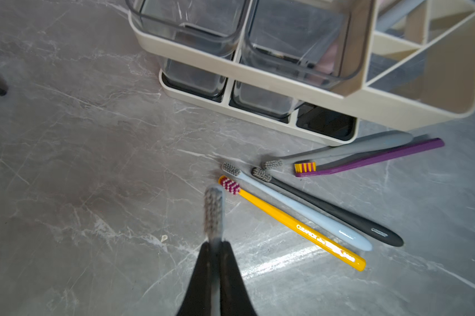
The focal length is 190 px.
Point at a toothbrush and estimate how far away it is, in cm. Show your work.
Location: (342, 231)
Endpoints: (221, 167), (372, 248)
Span in the image = sqrt((372 - 221)**2 + (248 - 167)**2) = 171 px
Actual span ~ 18.5 cm
Distance from the camera = focal length * actual span / span in the image = 190 * 18.5 / 171 = 20.6 cm
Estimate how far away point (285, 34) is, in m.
0.240
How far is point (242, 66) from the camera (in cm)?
12.4
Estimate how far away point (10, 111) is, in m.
0.212
